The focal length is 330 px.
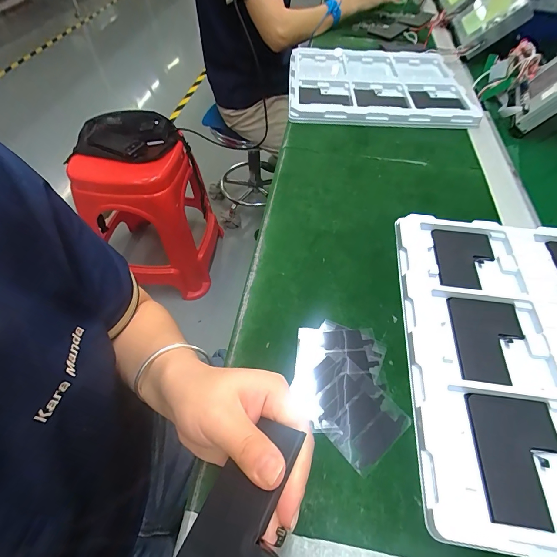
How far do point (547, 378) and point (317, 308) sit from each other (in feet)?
0.69

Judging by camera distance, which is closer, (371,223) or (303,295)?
(303,295)

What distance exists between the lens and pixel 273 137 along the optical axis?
43.67 inches

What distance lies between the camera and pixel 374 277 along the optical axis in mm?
365

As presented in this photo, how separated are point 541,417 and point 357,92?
610mm

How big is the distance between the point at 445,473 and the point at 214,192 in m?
1.46

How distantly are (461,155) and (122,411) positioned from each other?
566 millimetres

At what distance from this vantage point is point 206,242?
1.22 m

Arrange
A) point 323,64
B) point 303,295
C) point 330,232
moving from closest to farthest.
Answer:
point 303,295 → point 330,232 → point 323,64

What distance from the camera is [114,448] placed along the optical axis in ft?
0.96

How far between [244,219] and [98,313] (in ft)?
4.07

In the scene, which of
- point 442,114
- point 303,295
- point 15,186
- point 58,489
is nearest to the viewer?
point 15,186

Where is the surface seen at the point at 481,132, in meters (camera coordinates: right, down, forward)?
(0.345, -0.248, 0.556)

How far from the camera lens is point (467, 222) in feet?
1.29

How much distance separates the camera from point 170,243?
3.572 feet

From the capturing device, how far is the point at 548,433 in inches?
10.31

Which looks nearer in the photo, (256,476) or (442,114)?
(256,476)

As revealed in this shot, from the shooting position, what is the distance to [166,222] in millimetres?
1078

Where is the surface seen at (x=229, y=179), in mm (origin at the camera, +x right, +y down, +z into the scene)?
(-228, -459, 1523)

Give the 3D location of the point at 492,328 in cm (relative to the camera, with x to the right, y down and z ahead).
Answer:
(20.8, 4.9, 31.7)

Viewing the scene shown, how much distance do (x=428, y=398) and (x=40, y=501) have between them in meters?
0.30

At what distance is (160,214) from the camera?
1061mm

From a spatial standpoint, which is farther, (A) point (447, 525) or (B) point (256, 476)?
(A) point (447, 525)
